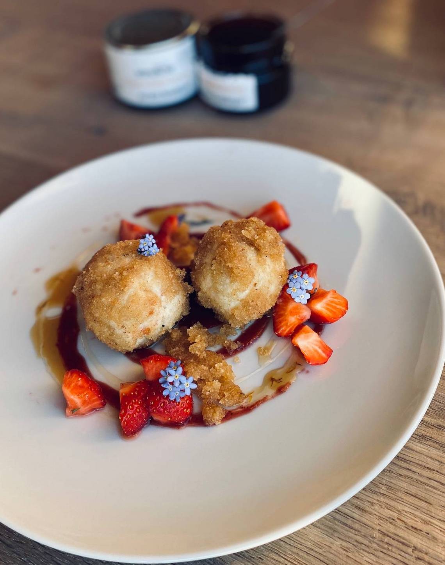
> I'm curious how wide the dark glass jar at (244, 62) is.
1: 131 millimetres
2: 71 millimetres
2
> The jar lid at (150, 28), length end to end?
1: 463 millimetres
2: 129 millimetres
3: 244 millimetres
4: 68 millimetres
4
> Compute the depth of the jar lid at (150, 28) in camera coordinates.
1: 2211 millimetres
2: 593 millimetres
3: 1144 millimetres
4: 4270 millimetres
2
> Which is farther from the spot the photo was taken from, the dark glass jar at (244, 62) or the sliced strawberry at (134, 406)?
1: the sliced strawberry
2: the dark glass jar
2
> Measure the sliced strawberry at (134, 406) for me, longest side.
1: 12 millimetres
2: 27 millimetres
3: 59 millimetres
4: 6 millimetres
2
